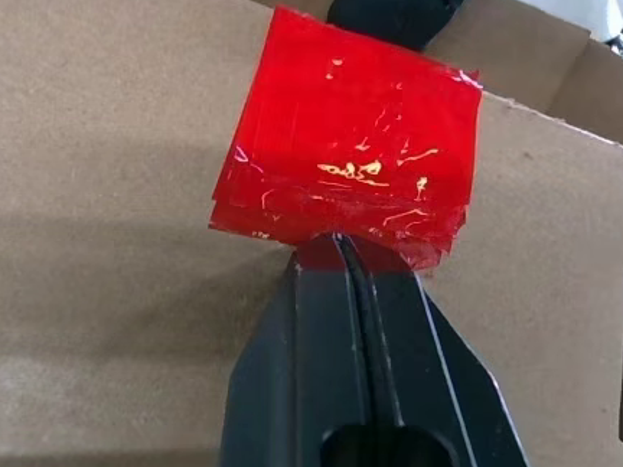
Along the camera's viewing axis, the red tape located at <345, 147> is 98 mm out.
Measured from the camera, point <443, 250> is 105 mm away.
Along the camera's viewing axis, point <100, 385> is 86 mm out.
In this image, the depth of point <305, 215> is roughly 98 mm.
